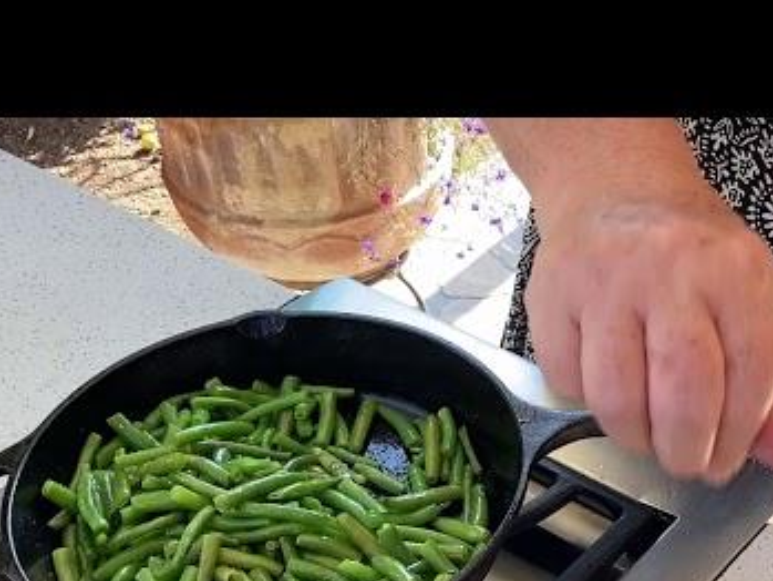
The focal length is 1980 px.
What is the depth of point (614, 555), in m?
1.00
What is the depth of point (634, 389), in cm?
90.1
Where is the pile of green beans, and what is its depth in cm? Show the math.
Location: (260, 520)
Opposite edges: (52, 555), (481, 493)
Apparent span = √((481 − 52)² + (555 − 493)²) = 433 px
True span ≈ 21.4 cm
Depth = focal length × true span / apparent span = 1980 × 21.4 / 433 = 97.9 cm
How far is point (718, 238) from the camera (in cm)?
91.0
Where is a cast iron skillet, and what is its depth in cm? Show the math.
Location: (271, 360)
Opposite edges: (5, 520), (585, 413)
Apparent span = √((585 − 5)² + (520 − 413)²) = 590 px
True span ≈ 30.1 cm
Depth = focal length × true span / apparent span = 1980 × 30.1 / 590 = 101.0 cm
